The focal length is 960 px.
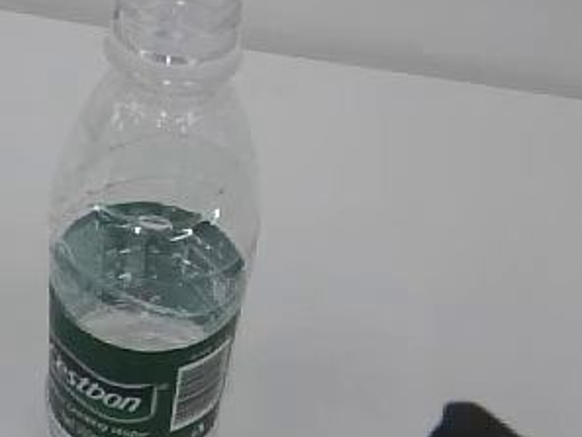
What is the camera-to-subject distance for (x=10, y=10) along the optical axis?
548mm

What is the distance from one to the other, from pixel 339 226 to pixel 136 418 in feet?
0.584

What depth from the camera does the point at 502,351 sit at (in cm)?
39.3

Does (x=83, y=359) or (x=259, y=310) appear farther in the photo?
(x=259, y=310)

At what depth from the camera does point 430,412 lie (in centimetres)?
36.3

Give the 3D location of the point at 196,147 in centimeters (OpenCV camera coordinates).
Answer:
(-2.3, -1.7, 23.6)

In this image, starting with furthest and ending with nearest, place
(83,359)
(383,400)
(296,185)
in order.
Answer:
(296,185)
(383,400)
(83,359)

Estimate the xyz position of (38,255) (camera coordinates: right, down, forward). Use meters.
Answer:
(-0.104, 0.015, 0.388)

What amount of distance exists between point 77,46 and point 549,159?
0.249 m

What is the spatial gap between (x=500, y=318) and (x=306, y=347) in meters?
0.085

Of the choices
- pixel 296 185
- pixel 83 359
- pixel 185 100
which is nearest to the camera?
pixel 185 100

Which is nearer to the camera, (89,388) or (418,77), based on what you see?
(89,388)

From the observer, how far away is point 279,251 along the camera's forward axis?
1.364 feet

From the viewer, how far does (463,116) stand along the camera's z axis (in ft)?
1.688

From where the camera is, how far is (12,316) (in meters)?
0.362

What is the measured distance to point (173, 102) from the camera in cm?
22.5

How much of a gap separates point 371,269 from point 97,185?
198mm

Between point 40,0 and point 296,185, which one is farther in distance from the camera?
point 40,0

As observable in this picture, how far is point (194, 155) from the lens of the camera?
0.237 m

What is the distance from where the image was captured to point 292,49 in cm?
55.9

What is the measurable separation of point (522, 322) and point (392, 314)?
5.3cm

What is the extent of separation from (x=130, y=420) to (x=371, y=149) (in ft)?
0.784

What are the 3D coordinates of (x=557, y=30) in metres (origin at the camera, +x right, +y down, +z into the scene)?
(0.142, -0.101, 0.544)
